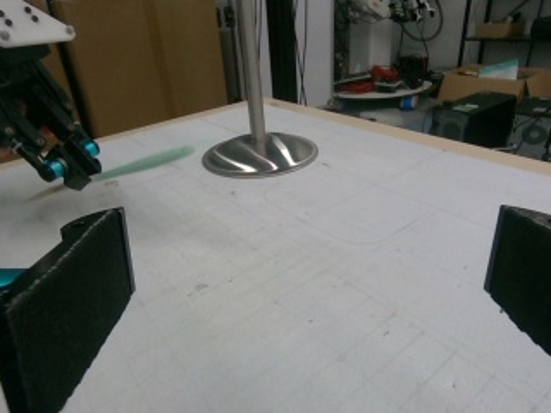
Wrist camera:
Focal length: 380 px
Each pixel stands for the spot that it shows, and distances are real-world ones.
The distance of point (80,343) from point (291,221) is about 27.0 cm.
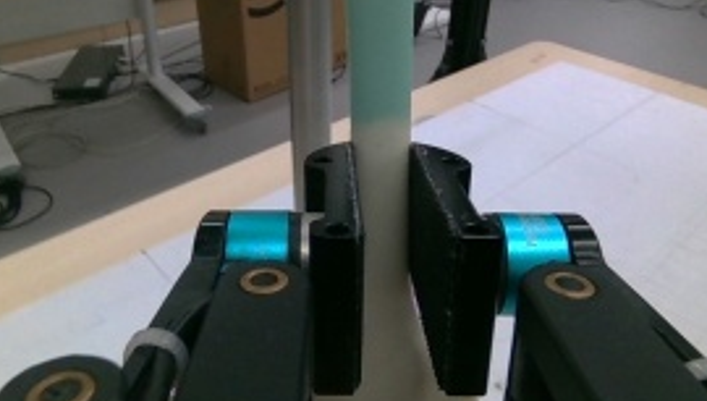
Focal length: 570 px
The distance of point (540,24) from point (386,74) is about 307.1 cm.
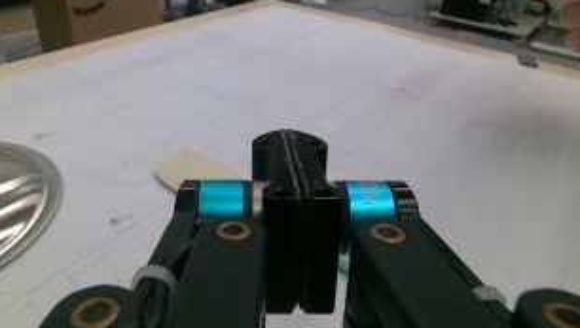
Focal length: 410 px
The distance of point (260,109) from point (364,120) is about 9.1 cm.
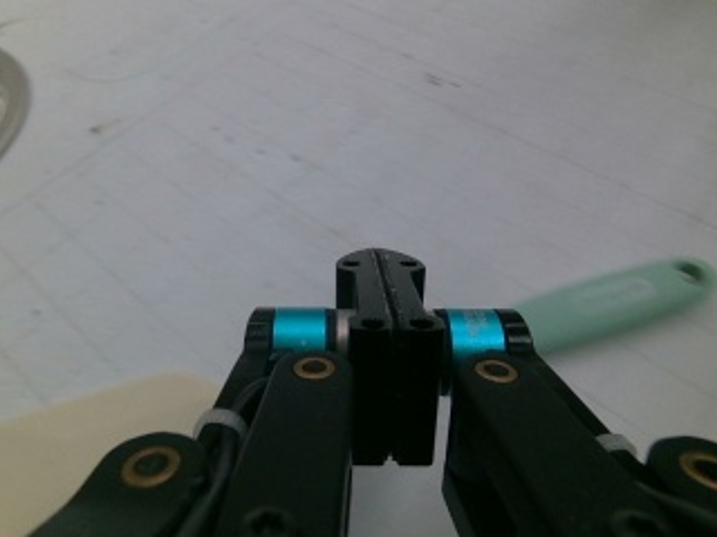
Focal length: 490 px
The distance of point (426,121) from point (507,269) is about 7.5 cm.
